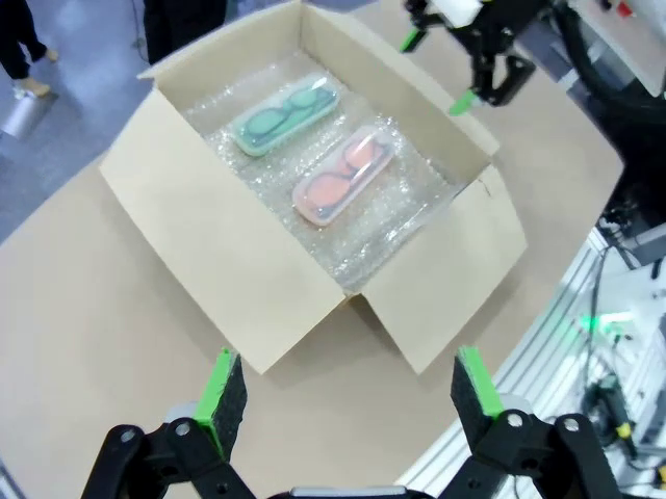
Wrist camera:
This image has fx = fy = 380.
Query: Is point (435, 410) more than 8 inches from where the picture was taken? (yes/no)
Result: Yes.
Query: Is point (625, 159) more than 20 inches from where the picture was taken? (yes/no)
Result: Yes.
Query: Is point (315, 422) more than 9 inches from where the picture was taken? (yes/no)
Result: Yes.
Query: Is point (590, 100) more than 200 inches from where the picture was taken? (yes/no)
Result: No.
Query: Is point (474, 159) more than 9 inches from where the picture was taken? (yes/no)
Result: Yes.
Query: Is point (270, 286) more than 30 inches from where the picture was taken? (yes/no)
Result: No.
